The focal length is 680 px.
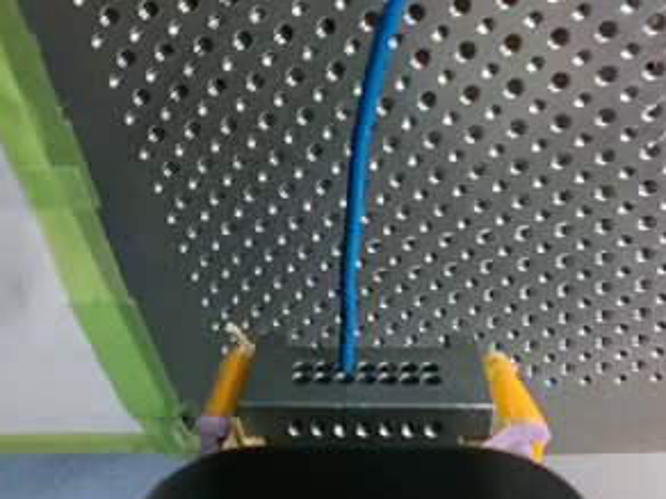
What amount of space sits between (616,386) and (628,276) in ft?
0.265

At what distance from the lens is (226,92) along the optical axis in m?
0.327

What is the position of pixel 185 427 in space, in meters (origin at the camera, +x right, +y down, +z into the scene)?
(-0.102, 0.123, 0.476)

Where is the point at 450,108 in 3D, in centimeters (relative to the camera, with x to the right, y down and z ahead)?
(5.4, -6.4, 31.4)

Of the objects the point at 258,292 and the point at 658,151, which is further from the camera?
the point at 258,292

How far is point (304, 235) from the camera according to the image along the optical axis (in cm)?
37.2

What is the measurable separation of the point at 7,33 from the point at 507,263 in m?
0.268

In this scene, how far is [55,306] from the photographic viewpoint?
42.9 centimetres

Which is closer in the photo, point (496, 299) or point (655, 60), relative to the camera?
point (655, 60)

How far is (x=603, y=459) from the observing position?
439mm

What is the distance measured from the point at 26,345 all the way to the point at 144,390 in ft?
0.267

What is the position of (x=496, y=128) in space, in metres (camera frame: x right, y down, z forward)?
(0.075, -0.055, 0.314)

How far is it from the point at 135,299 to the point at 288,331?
93mm

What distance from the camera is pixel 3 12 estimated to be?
326 millimetres

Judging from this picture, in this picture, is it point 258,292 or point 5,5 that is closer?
point 5,5

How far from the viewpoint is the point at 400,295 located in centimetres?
38.6

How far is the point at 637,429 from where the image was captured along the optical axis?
41.0 cm

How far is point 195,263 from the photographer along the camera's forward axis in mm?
394

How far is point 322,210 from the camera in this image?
1.177 feet

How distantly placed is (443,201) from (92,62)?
0.592 ft

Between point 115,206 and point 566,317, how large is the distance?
0.255m
